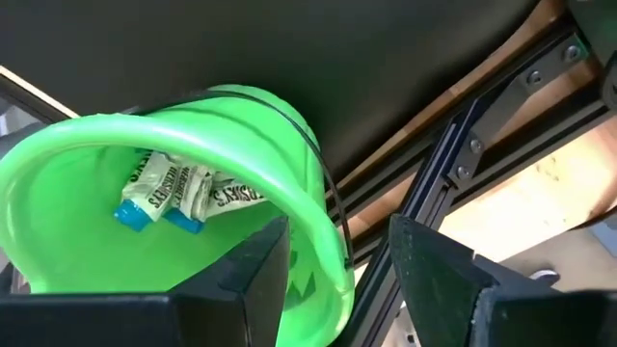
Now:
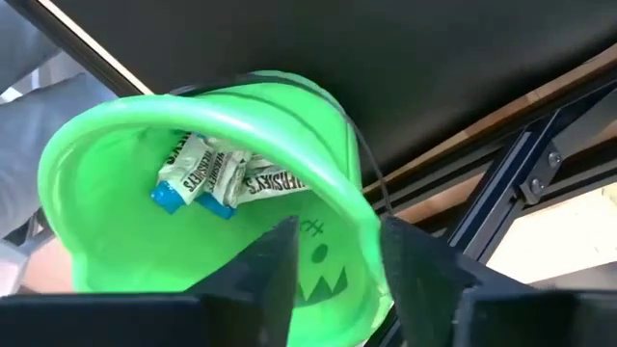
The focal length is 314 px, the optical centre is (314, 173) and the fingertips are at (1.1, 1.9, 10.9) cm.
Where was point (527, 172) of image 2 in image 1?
[453, 160]
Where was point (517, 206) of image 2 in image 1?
[449, 194]
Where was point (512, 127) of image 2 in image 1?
[441, 122]
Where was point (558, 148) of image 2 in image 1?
[478, 136]
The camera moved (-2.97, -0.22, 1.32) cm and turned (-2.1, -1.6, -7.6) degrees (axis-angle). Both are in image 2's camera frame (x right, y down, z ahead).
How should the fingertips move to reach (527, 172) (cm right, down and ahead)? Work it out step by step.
Same point in image 1: (453, 160)
Lens distortion: small
Without the rotation = (453, 160) rotated by (2.1, 1.6, 7.6) degrees = (465, 168)
Parallax in x = 465 - 527 = -62 px
Pixels from centre = 465 - 314 = 151 px
Depth = (focal length * move right - pixels from centre * move ahead) / parallax = (314 * (-2.97) - 151 * 1.32) / (-62) = (-932.58 - 199.32) / (-62) = -1131.9 / (-62) = 18.3 cm
Right of the camera ≈ 12.6 cm
Down from the camera ≈ -0.1 cm
From the fingertips = (right, down, depth) - fingertips = (12.6, -0.1, 18.3) - (1.1, 1.9, 10.9) = (11.5, -2.0, 7.4) cm
Is that point where the fingertips would close? no
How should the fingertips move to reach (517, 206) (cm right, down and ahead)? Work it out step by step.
Same point in image 1: (449, 194)
Lens distortion: small
Without the rotation = (449, 194) rotated by (2.1, 1.6, 7.6) degrees = (456, 201)
Parallax in x = 456 - 517 = -61 px
Pixels from centre = 456 - 314 = 142 px
Depth = (focal length * move right - pixels from centre * move ahead) / parallax = (314 * (-2.97) - 142 * 1.32) / (-61) = (-932.58 - 187.44) / (-61) = -1120.02 / (-61) = 18.4 cm
Right of the camera = (x - centre x) * depth / focal length = (517 - 314) * 18.4 / 314 = 11.9 cm
Down from the camera = (y - centre y) * depth / focal length = (206 - 173) * 18.4 / 314 = 1.9 cm
From the fingertips = (right, down, depth) - fingertips = (11.9, 1.9, 18.4) - (1.1, 1.9, 10.9) = (10.8, 0.0, 7.5) cm
Is that point where the fingertips would close? no
